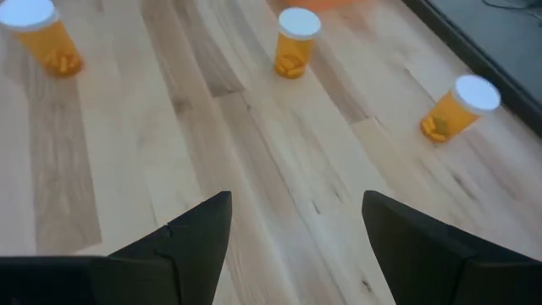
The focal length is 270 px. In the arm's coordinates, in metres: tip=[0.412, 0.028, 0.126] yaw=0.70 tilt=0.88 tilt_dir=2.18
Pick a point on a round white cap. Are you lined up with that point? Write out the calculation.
Round white cap: pixel (27, 15)
Where the gripper would land if lowered vertically: (264, 257)
Offset right in the picture ≈ -0.226 m
Offset up in the picture ≈ 0.189 m
Picture right, in the arm's axes = (cos(yaw), sin(yaw)) = (cos(0.70), sin(0.70)) = (0.765, 0.644)
Picture up, in the arm's axes = (-sin(yaw), cos(yaw)) = (-0.644, 0.765)
Move = offset right × picture right + offset up × picture up = -0.226 × (0.765, 0.644) + 0.189 × (-0.644, 0.765) = (-0.295, -0.001) m
New position = tip + move = (0.412, 0.028) + (-0.295, -0.001) = (0.117, 0.027) m
Distance to move = √((-0.295)² + (-0.001)²) = 0.295 m
Lined up (within 0.02 m)? 0.295 ≥ 0.02, so no
